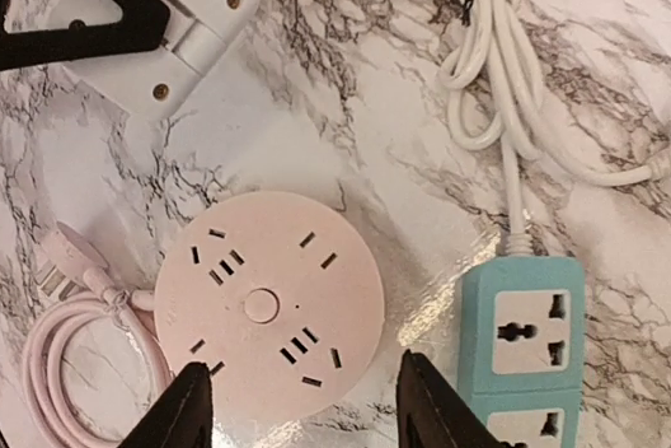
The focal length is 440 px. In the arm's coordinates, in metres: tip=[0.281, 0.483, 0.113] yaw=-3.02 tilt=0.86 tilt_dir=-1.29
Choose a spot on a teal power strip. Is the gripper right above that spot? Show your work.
Teal power strip: pixel (524, 302)
Where the gripper would land: (333, 360)
Gap right in the picture ≈ 0.078 m
Gap up in the picture ≈ 0.018 m
Picture right, in the arm's axes = (cos(yaw), sin(yaw)) = (cos(-3.02), sin(-3.02)) = (-0.993, -0.121)
Picture up, in the arm's axes = (-sin(yaw), cos(yaw)) = (0.121, -0.993)
Move = gap right * picture right + gap up * picture up = 0.078 * (-0.993, -0.121) + 0.018 * (0.121, -0.993) = (-0.075, -0.027) m
Target = tip + move = (0.281, 0.483) + (-0.075, -0.027) = (0.206, 0.456) m
Distance to move = sqrt((-0.075)^2 + (-0.027)^2) = 0.080 m
Lined up (within 0.02 m)? 0.080 >= 0.02, so no
